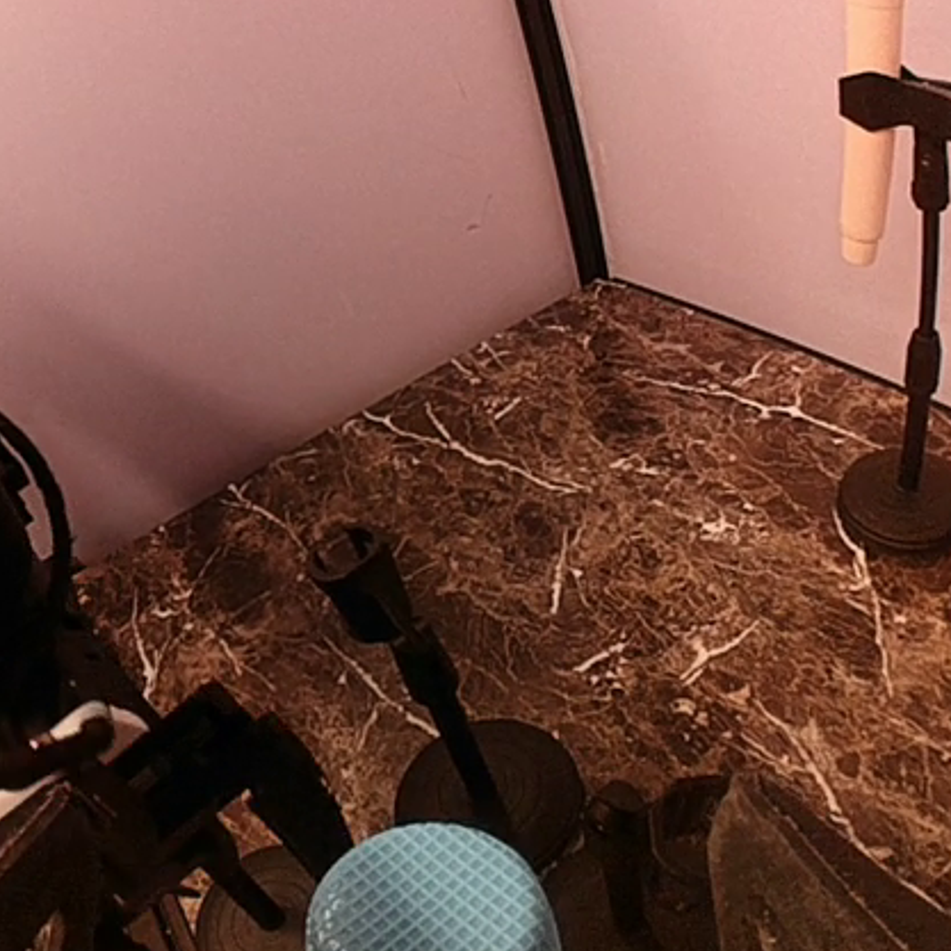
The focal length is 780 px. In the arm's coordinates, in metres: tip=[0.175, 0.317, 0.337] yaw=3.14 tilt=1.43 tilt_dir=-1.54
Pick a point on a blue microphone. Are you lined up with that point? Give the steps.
Blue microphone: pixel (432, 904)
Where the gripper would land, going straight down: (437, 888)
Offset right in the image ≈ -0.001 m
Offset up in the image ≈ -0.003 m
Image right, in the arm's axes = (cos(yaw), sin(yaw)) = (cos(3.14), sin(3.14)) = (-1.000, 0.002)
Image up, in the arm's axes = (-sin(yaw), cos(yaw)) = (-0.002, -1.000)
Move = offset right · image right + offset up · image up = -0.001 · (-1.000, 0.002) + (-0.003) · (-0.002, -1.000) = (0.001, 0.003) m
Goal = tip + move = (0.175, 0.317) + (0.001, 0.003) = (0.176, 0.320) m
Length of the move = √(0.001² + 0.003²) = 0.003 m
Lined up (within 0.02 m)? 0.003 < 0.02, so yes
